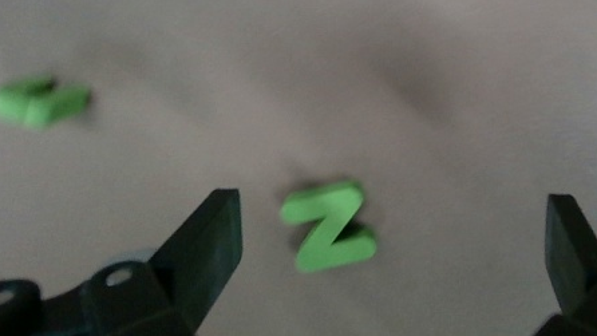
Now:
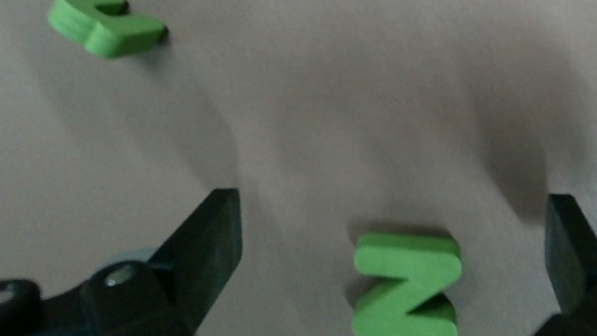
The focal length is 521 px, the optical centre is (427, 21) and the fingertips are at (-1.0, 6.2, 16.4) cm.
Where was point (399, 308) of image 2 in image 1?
[327, 240]
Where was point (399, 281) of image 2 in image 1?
[320, 221]
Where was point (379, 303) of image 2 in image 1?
[311, 241]
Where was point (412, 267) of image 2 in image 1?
[326, 206]
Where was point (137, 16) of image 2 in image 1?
[63, 87]
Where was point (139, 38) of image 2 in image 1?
[69, 103]
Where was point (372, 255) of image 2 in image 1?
[295, 207]
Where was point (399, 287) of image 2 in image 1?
[321, 224]
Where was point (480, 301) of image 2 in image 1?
[389, 216]
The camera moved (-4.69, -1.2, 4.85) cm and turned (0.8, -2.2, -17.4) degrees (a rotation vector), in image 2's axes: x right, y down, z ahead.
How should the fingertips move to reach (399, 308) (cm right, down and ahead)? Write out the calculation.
Match in image 1: (327, 240)
Lens distortion: small
With the camera's turn undone = (327, 240) rotated by (-0.8, 2.2, 17.4) degrees = (285, 210)
Parallax in x = 285 - 399 = -114 px
Pixels from centre = 285 - 427 = -142 px
Depth = (focal length * move right - pixels from centre * move ahead) / parallax = (521 * (-4.69) - (-142) * 4.85) / (-114) = (-2443.49 - (-688.7)) / (-114) = -1754.79 / (-114) = 15.4 cm
Right of the camera = (x - centre x) * depth / focal length = (399 - 427) * 15.4 / 521 = -0.8 cm
Down from the camera = (y - centre y) * depth / focal length = (308 - 21) * 15.4 / 521 = 8.5 cm
Offset = (right, down, depth) - fingertips = (-0.8, 8.5, 15.4) - (-1.0, 6.2, 16.4) = (0.2, 2.3, -1.0) cm
Would the fingertips close on that exact spot? no
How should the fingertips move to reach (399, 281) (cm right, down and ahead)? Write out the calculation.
Match in image 1: (320, 221)
Lens distortion: small
With the camera's turn undone = (320, 221) rotated by (-0.8, 2.2, 17.4) degrees = (284, 189)
Parallax in x = 284 - 399 = -115 px
Pixels from centre = 284 - 427 = -143 px
Depth = (focal length * move right - pixels from centre * move ahead) / parallax = (521 * (-4.69) - (-143) * 4.85) / (-115) = (-2443.49 - (-693.55)) / (-115) = -1749.94 / (-115) = 15.2 cm
Right of the camera = (x - centre x) * depth / focal length = (399 - 427) * 15.2 / 521 = -0.8 cm
Down from the camera = (y - centre y) * depth / focal length = (281 - 21) * 15.2 / 521 = 7.6 cm
Offset = (right, down, depth) - fingertips = (-0.8, 7.6, 15.2) - (-1.0, 6.2, 16.4) = (0.2, 1.4, -1.2) cm
Would the fingertips close on that exact spot? maybe
